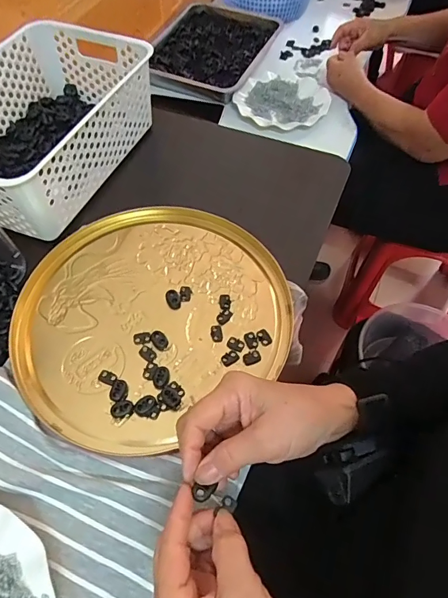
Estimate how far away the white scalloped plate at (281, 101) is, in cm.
83.2
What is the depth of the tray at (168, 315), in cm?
46.5
